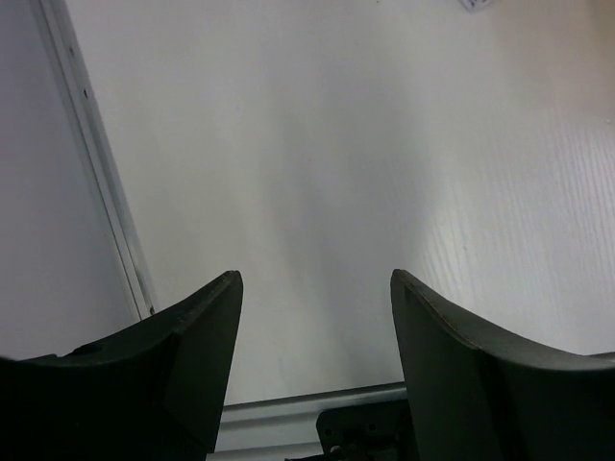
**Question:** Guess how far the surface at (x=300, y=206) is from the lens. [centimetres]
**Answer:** 31.7

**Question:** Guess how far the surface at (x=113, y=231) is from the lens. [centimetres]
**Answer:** 39.3

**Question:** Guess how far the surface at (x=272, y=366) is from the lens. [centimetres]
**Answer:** 34.5

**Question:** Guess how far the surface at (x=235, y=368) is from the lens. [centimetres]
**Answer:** 35.4

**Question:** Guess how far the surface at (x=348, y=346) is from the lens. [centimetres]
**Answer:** 32.5

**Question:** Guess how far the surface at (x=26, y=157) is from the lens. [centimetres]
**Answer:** 35.0

